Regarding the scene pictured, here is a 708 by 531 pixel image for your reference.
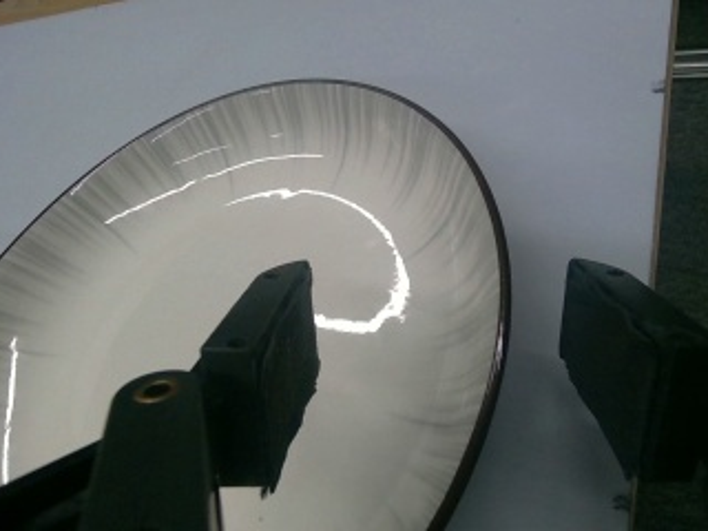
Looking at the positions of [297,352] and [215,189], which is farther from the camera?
[215,189]

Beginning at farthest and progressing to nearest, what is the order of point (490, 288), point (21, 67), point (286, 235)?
point (21, 67) → point (286, 235) → point (490, 288)

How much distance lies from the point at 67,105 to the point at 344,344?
0.276 m

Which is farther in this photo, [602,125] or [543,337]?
[602,125]

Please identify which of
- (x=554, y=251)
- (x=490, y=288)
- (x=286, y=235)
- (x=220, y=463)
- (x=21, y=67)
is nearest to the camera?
(x=220, y=463)

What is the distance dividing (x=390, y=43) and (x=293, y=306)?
17.5 cm

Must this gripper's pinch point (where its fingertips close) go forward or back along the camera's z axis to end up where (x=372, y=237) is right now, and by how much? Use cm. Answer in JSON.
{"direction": "forward", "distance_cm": 4.6}

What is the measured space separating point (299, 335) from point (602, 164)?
4.49 inches

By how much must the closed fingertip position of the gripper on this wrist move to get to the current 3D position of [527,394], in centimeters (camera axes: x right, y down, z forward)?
(2.6, 2.7, 0.9)

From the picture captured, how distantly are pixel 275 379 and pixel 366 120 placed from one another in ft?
0.352

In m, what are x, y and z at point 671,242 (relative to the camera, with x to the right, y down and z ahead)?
(0.564, -0.041, 0.803)

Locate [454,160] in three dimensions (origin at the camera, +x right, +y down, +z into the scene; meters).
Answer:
(0.028, -0.029, 0.130)

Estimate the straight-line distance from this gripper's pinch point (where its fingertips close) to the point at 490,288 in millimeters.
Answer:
15

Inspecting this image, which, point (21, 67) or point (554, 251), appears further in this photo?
point (21, 67)

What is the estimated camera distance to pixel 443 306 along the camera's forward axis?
0.132 metres

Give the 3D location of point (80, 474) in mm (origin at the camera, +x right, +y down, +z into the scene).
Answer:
(-35, 27, 64)

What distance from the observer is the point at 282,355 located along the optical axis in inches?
3.02

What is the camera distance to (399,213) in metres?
0.153

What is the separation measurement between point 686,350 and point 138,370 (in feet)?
0.532

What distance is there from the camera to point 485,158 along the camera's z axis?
164 mm

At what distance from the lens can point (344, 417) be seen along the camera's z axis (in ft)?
0.434

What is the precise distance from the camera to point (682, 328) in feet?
0.215

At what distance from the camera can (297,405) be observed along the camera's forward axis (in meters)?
0.083

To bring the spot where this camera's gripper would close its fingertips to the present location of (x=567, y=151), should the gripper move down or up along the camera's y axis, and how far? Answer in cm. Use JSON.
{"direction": "up", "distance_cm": 4.4}

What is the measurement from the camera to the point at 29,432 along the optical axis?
0.164m

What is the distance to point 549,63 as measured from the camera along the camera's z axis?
0.569ft
